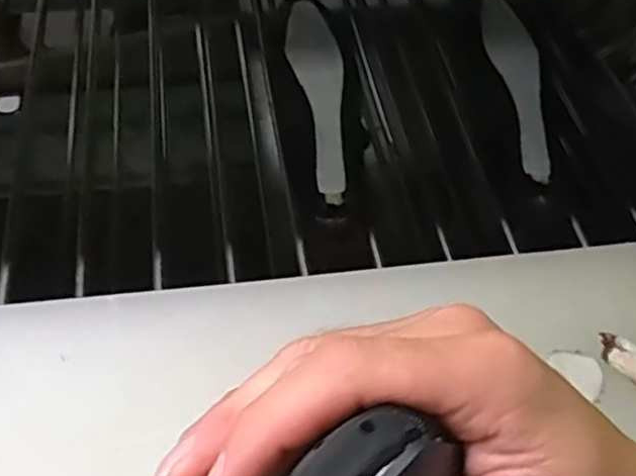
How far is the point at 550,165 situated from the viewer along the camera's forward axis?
0.626 meters

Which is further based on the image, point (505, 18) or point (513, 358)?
point (505, 18)

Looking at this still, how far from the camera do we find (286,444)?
0.589 ft

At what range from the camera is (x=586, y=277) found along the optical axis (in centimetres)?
54.3

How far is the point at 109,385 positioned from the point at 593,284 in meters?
0.371

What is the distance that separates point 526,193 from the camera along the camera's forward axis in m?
0.627

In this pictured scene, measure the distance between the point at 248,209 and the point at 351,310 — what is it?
414 mm

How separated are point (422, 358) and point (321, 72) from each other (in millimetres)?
504

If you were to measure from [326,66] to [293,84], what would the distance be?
0.116 feet

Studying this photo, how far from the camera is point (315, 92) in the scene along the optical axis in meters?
0.642

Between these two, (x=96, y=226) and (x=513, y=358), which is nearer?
(x=513, y=358)

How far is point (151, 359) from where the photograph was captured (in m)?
0.465

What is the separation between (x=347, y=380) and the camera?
179 millimetres

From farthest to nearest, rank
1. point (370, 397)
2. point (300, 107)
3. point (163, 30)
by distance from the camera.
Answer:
point (163, 30), point (300, 107), point (370, 397)

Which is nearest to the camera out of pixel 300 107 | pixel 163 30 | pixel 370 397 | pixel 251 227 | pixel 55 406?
pixel 370 397

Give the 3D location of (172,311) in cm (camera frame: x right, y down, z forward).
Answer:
(-10.5, 5.3, 49.1)

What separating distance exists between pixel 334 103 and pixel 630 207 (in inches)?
11.90

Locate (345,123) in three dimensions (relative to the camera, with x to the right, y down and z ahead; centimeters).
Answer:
(2.5, -10.6, 63.3)

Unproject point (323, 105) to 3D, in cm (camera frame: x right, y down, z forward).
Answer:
(0.5, -12.3, 63.7)

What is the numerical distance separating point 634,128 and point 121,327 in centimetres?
58.5

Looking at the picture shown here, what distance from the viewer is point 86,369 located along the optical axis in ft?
1.522

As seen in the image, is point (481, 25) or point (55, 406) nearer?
point (55, 406)

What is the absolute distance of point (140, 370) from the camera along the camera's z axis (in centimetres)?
46.0
